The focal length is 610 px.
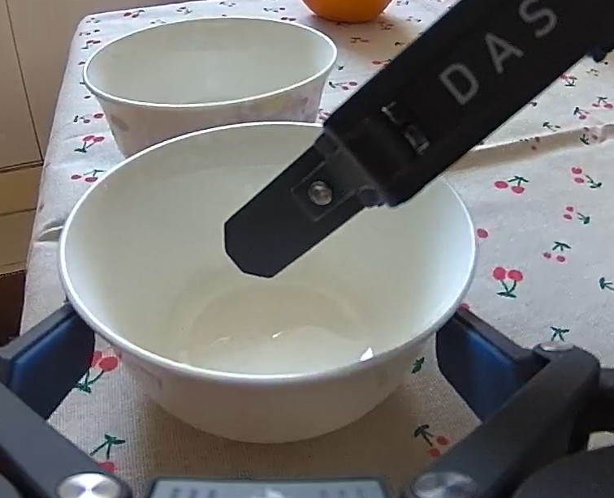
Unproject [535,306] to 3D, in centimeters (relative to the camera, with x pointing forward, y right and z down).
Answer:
(21.1, 8.4, 2.3)

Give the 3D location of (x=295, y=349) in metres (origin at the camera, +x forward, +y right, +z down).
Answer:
(0.177, -0.003, 0.030)

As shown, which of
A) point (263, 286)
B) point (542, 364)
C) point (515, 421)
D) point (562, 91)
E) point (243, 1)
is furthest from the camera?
point (243, 1)

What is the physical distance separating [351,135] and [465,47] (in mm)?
23

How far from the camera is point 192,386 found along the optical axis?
118 mm

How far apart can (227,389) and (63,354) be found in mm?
36

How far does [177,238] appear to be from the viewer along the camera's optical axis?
18.2 cm

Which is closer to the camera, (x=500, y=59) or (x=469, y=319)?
(x=500, y=59)

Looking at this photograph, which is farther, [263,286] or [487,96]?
[263,286]

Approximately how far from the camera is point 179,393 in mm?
124

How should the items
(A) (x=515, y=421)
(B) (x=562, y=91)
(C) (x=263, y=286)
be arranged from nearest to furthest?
(A) (x=515, y=421), (C) (x=263, y=286), (B) (x=562, y=91)

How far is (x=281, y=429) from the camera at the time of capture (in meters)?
0.134

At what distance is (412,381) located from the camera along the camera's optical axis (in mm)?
185

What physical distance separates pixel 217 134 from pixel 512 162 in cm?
16.4

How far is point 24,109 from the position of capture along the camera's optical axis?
1044mm

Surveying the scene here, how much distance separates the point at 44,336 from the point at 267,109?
0.132 m

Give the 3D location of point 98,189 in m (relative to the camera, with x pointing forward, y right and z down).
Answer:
(0.162, -0.058, -0.016)

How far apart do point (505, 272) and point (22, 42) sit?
1.014 metres

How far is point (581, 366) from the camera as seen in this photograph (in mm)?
93

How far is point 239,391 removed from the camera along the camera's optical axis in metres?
0.115

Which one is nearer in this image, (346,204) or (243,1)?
(346,204)

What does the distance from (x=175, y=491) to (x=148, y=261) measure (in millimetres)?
119

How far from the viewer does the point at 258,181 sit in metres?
0.192
